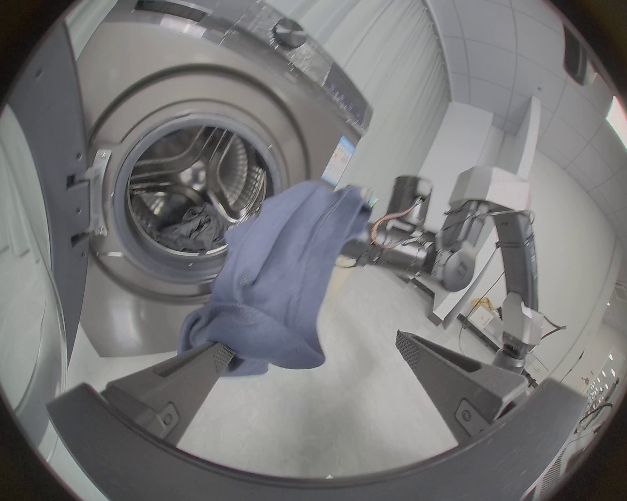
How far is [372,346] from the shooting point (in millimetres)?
823

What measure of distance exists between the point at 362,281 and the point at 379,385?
1027 millimetres

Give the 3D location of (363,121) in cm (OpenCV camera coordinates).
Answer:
(12.5, -31.8, 34.6)

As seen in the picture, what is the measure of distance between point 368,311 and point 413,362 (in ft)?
3.843

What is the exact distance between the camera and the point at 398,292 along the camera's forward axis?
5.758ft

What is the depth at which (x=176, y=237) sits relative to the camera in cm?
37.0

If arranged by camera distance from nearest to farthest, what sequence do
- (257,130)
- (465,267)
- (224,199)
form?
(465,267) < (257,130) < (224,199)

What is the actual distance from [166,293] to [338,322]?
822 millimetres

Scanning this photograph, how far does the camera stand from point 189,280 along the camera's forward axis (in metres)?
0.313

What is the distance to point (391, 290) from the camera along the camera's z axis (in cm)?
170.6

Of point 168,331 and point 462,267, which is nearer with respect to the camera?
point 462,267

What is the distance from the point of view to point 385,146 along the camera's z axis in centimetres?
125.3

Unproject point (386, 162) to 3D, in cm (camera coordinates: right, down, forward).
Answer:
(67.7, -81.2, 139.0)

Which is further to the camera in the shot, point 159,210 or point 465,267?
point 159,210

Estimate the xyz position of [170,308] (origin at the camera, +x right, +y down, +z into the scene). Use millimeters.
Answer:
(-330, 136, 309)

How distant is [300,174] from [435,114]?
2537 mm

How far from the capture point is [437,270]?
186mm

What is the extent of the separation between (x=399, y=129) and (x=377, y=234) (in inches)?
64.88

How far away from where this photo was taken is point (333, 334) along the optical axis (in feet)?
2.608

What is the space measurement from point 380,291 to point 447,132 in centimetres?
245.9

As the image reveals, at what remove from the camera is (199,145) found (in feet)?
1.270

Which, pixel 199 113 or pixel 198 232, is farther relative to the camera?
pixel 198 232

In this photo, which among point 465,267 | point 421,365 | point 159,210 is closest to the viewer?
point 421,365
